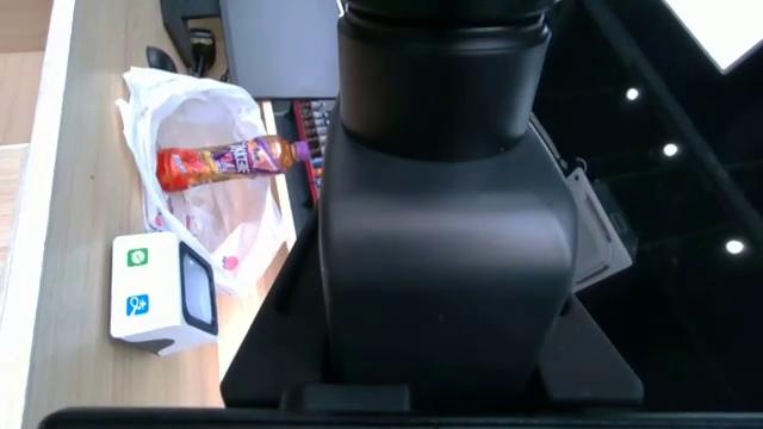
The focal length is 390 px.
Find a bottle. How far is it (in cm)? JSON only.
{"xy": [264, 155], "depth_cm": 59.4}
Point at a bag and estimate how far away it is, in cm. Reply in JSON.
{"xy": [234, 216], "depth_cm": 72.1}
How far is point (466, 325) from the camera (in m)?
0.063
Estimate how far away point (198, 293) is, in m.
0.411
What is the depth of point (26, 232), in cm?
27.6
